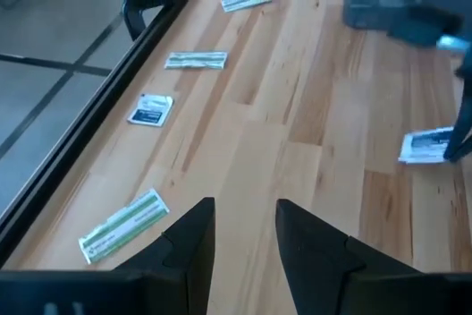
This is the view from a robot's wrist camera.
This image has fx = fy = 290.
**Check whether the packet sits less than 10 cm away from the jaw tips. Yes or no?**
No

